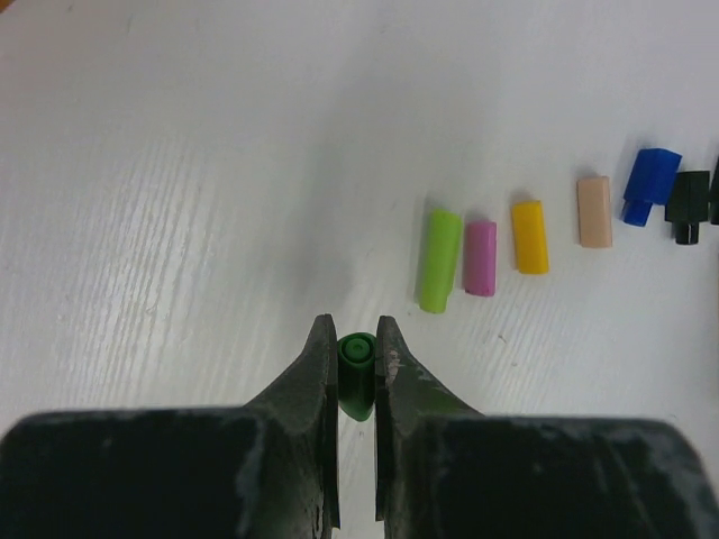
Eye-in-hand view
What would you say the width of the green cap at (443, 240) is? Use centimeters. 1.3cm
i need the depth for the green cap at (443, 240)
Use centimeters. 17.3cm
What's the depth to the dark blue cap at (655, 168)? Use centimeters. 18.5cm
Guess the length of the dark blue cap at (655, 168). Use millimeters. 33mm
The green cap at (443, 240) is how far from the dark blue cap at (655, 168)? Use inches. 3.9in
